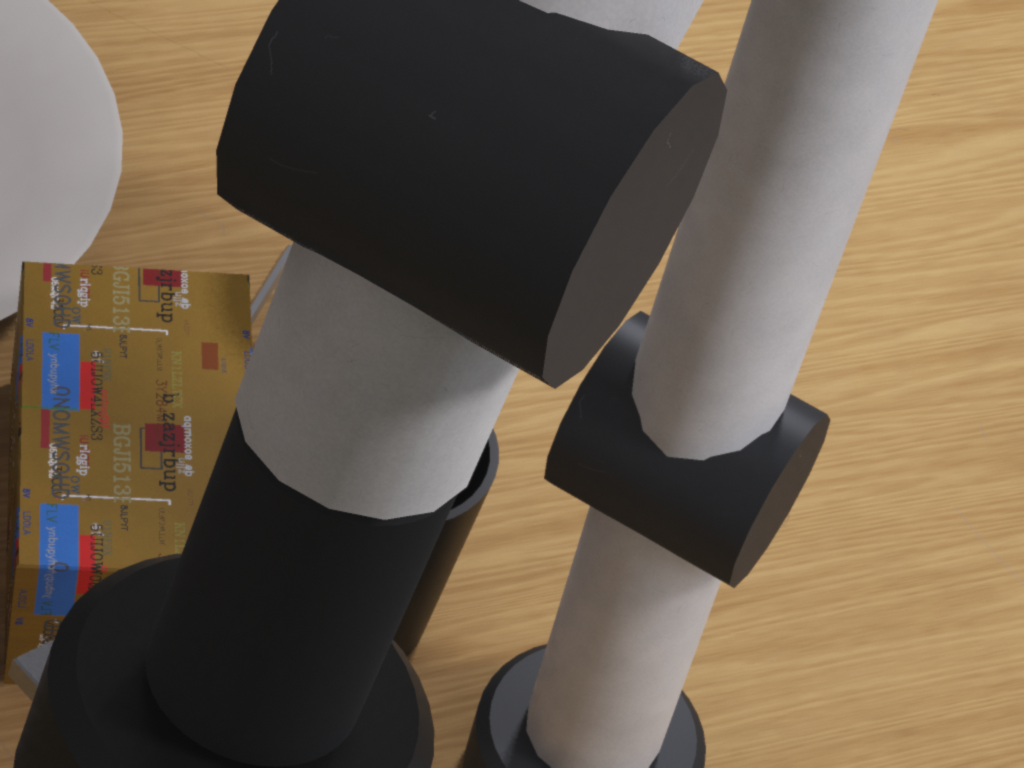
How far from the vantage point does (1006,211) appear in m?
1.38

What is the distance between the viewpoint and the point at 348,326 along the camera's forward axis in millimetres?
576

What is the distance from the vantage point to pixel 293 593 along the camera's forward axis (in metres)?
0.62

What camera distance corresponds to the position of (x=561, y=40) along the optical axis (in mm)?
550

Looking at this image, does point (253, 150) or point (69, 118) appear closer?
point (253, 150)

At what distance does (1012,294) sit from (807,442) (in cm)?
36.7

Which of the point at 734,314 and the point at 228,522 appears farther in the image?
the point at 734,314

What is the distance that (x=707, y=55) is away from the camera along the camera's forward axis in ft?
4.61

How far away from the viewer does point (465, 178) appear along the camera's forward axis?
543mm

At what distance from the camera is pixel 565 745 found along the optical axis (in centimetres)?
110.2

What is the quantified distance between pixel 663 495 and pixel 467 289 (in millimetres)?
448

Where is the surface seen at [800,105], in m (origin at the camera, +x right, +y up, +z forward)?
(0.075, 0.073, 0.886)

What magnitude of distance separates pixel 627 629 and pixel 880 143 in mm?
208

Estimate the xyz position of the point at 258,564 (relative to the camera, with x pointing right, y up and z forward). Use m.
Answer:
(-0.046, -0.033, 0.617)

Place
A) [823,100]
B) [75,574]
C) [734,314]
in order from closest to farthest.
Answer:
[823,100]
[734,314]
[75,574]

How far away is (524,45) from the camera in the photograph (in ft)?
1.80

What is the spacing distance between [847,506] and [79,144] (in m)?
0.32

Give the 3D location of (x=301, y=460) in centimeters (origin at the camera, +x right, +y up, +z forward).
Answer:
(-3.7, -1.3, 59.7)

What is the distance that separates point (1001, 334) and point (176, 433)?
36.1 centimetres

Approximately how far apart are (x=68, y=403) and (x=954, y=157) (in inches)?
16.82

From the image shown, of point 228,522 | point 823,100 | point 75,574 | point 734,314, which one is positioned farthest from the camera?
point 75,574

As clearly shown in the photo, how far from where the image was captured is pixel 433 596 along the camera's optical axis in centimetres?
114.7
